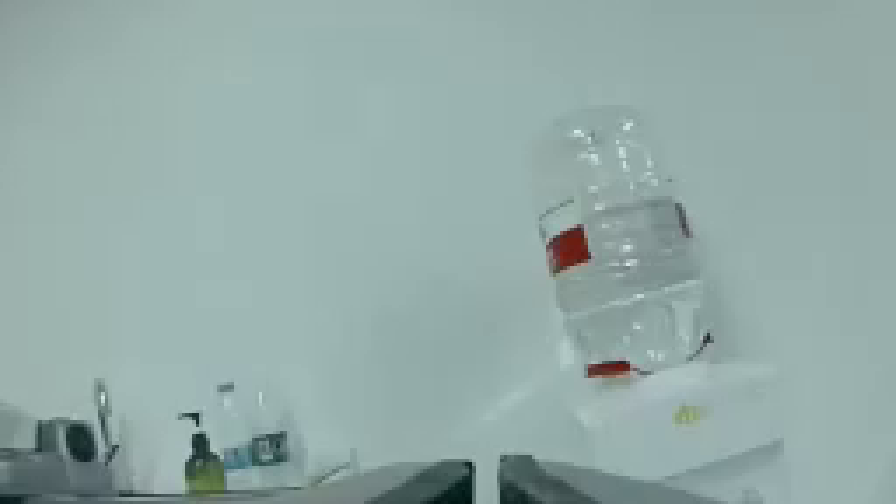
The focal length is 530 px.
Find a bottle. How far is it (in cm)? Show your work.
Pixel: (610, 218)
Edges: (550, 258), (686, 224)
Span in the image = sqrt((686 - 550)^2 + (258 - 224)^2) = 140 px
True span: about 22.8 cm
Distance from the camera = focal length * true span / span in the image = 530 * 22.8 / 140 = 86.3 cm
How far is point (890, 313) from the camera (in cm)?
103.4
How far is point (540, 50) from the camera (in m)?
1.233
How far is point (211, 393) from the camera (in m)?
0.931
